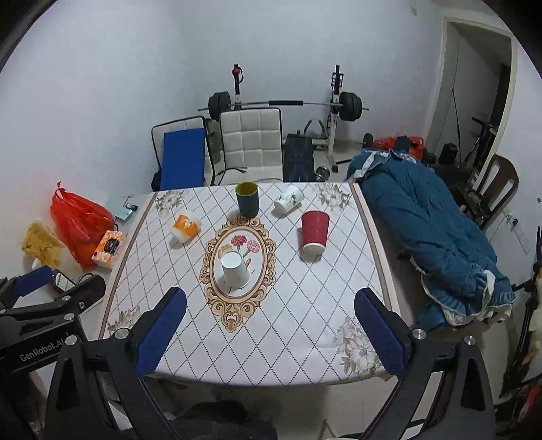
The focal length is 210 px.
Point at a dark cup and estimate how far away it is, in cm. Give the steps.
Pixel: (247, 190)
Opposite edges: (246, 182), (249, 217)
Size in pixels = √((249 - 246)² + (217 - 182)²) = 35 px
Actual size ≈ 11.6 cm
Depth = focal length × actual size / size in pixels = 210 × 11.6 / 35 = 69.6 cm
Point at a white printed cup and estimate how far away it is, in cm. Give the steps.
Pixel: (236, 271)
Opposite edges: (223, 272), (247, 267)
Size in pixels = √((247 - 223)² + (272 - 267)²) = 25 px
Actual size ≈ 5.9 cm
Depth = focal length × actual size / size in pixels = 210 × 5.9 / 25 = 49.6 cm
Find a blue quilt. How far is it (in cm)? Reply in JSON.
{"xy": [401, 191], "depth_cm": 130.2}
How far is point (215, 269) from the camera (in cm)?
56.8
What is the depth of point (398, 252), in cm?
138.0
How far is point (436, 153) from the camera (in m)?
2.231
